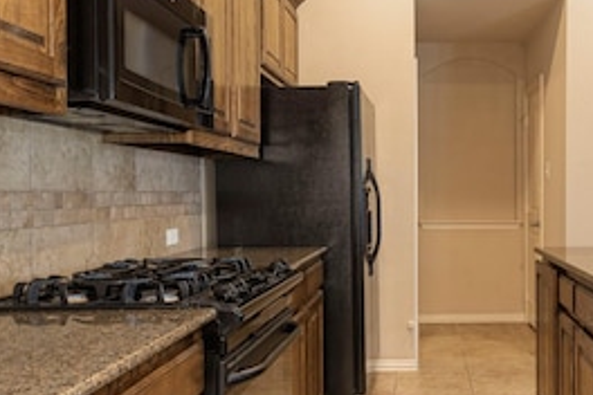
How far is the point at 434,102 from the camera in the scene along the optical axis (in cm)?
553

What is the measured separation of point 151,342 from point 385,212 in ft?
9.43

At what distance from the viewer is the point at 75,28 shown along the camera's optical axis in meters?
1.62

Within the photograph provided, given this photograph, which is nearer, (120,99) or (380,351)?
(120,99)

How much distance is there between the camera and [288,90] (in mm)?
3371

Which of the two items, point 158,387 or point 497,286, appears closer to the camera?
point 158,387

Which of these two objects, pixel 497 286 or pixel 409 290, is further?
pixel 497 286

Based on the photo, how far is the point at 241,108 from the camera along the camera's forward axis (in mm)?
2830

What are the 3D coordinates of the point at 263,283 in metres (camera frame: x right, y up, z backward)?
(-0.08, -0.27, -2.04)

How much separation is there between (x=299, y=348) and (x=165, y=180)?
0.99 meters

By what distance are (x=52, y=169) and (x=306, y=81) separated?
2247 millimetres

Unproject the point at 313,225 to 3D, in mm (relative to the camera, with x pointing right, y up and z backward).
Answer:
(117, -147, -3361)

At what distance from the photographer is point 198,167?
11.4ft

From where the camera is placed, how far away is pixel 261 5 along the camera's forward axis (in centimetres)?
317

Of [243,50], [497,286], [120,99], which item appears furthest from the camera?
[497,286]

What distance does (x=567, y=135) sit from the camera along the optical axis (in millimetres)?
3852

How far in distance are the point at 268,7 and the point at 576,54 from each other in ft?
6.54

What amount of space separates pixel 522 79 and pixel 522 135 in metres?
0.50

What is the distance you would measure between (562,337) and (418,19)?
303 cm

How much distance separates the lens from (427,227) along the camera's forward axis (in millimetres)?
5561

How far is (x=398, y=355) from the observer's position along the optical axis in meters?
4.07

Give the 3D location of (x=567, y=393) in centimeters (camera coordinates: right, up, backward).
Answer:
(106, -77, -230)

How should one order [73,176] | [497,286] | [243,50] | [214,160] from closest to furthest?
[73,176]
[243,50]
[214,160]
[497,286]
